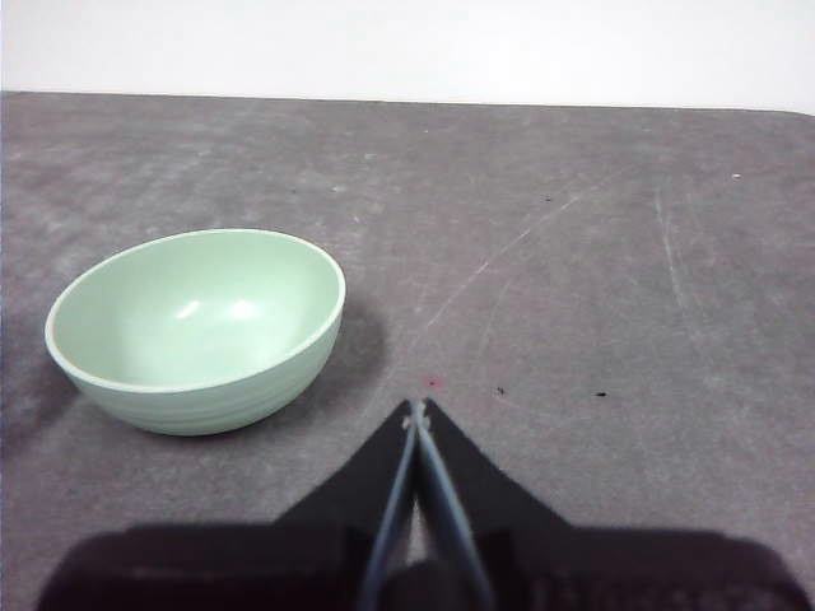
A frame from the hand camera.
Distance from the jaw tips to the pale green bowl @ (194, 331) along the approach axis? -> About 18.7 cm.
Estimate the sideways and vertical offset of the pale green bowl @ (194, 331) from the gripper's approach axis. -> 12.8 cm to the left, then 6.2 cm down.
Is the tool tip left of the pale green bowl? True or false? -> False.
